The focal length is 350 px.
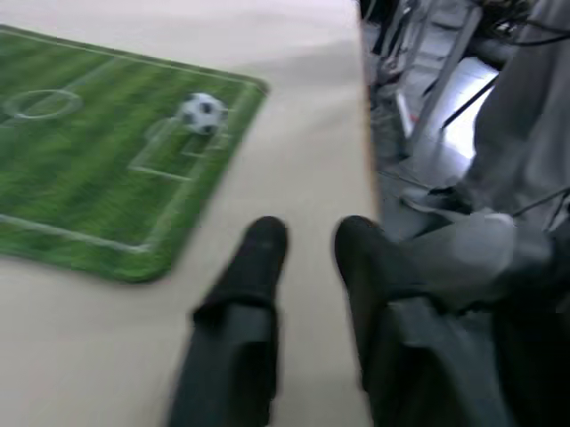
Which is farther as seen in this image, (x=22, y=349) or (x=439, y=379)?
(x=22, y=349)

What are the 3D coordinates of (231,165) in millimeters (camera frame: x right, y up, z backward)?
(-27, 25, -177)

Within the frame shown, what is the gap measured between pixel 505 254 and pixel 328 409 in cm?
30.4

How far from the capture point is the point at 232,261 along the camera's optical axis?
78 millimetres

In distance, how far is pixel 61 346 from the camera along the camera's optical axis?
0.101 meters

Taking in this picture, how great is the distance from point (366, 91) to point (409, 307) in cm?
24.2

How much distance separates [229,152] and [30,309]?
11.1 cm

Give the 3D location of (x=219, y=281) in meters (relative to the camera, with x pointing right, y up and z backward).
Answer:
(-0.013, -0.014, -0.072)

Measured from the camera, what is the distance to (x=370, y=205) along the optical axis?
168 millimetres

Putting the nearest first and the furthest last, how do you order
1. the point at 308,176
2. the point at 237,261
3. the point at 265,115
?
the point at 237,261 < the point at 308,176 < the point at 265,115

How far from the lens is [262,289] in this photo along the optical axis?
68mm

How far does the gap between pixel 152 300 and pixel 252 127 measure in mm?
124

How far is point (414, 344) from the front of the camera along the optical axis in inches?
2.34

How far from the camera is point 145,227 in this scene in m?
0.138

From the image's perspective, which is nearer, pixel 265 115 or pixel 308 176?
pixel 308 176

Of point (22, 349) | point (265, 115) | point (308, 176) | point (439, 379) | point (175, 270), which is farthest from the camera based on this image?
point (265, 115)

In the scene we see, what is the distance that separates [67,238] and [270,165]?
96mm

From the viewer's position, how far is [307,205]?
6.37 inches

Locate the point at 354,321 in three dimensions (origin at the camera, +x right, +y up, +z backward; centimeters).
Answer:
(1.6, -2.6, -8.4)

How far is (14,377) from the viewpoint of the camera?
9.3cm

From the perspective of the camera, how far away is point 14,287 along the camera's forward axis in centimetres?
11.3

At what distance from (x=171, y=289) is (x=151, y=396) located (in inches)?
1.37
